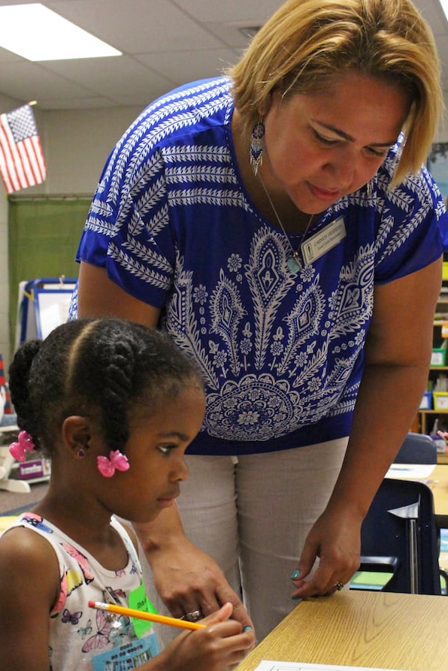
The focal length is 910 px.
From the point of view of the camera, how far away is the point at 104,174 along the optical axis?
4.18ft

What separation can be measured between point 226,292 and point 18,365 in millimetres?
293

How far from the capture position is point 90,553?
3.57 ft

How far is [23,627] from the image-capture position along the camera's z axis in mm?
945

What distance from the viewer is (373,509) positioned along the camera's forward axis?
2.04 m

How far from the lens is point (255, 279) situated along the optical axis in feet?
4.05

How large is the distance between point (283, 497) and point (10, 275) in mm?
6663

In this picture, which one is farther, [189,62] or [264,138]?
[189,62]

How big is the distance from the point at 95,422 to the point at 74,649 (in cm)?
25

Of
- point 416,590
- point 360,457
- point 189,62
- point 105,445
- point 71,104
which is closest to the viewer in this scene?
point 105,445

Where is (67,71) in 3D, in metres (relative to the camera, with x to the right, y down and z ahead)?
(-1.16, -1.96, 6.75)

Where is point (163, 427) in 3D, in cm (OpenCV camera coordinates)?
(-7, 11, 106)

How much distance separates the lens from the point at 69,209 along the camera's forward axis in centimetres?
786

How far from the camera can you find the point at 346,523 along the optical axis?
3.99 ft

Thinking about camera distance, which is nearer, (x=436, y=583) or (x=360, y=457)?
(x=360, y=457)

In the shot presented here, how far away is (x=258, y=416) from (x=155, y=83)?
6.21 meters

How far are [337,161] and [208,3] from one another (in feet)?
14.7

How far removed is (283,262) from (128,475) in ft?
1.22

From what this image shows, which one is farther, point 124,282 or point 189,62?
point 189,62

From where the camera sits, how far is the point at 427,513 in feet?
6.25

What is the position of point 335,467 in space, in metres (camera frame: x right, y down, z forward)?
(0.18, 0.21, 1.42)

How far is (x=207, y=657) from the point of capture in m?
0.88

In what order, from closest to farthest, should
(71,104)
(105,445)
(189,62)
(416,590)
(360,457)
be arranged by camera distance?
(105,445), (360,457), (416,590), (189,62), (71,104)
